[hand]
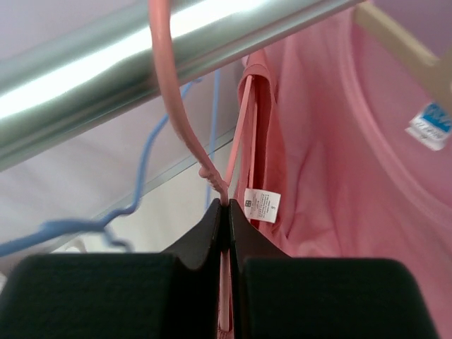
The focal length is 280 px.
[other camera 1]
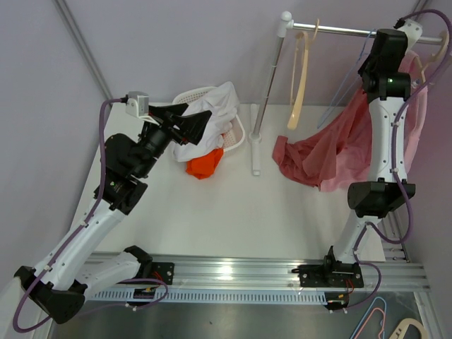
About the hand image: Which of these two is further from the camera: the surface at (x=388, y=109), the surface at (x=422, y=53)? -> surface at (x=388, y=109)
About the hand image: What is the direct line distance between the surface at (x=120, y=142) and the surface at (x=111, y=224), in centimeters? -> 22.3
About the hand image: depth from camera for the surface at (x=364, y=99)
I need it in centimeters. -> 23.6
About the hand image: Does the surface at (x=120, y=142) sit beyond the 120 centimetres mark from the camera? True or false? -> False
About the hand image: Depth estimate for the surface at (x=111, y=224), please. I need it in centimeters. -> 59.9
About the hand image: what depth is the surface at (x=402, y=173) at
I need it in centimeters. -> 22.8
